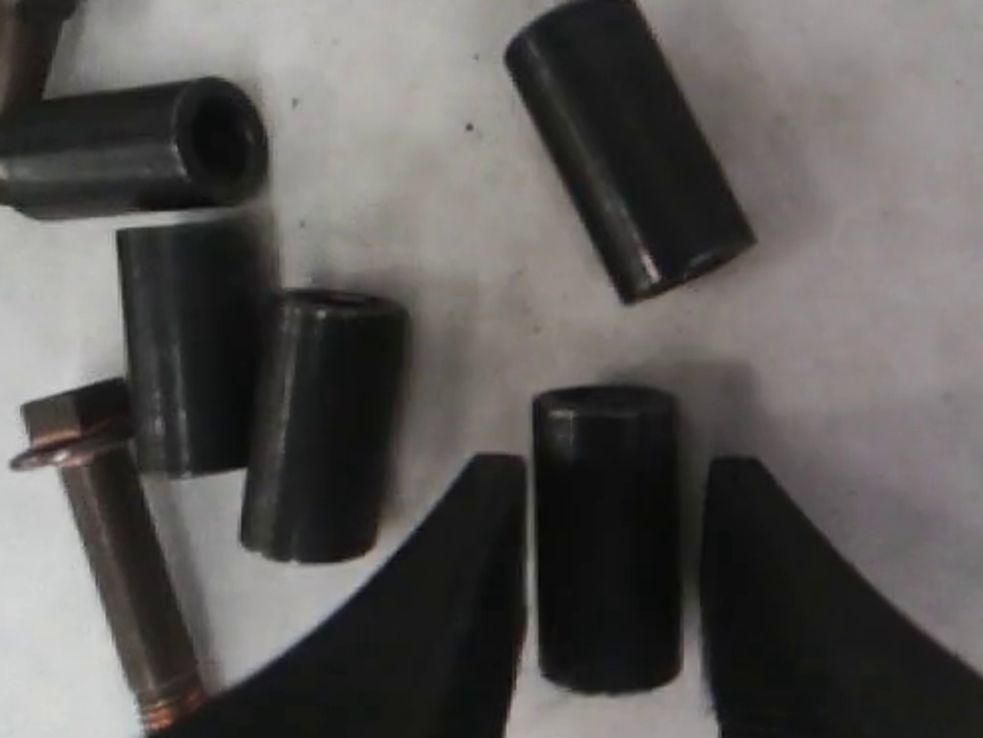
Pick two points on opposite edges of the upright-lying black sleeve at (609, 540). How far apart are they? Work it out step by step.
Physical size ≈ 1.7 cm
Endpoints: (535, 540), (680, 540)
Size in pixels = 680 − 535 = 145 px
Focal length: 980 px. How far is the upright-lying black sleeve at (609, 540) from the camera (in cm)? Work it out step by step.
Distance = focal length × physical size ÷ size in pixels = 980 × 1.7 ÷ 145 = 11.5 cm
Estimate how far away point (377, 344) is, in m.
0.126
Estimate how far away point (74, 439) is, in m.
0.137
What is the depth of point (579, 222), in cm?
12.7
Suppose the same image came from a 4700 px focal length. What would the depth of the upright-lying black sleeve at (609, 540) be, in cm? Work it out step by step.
Distance = focal length × physical size ÷ size in pixels = 4700 × 1.7 ÷ 145 = 55.1 cm
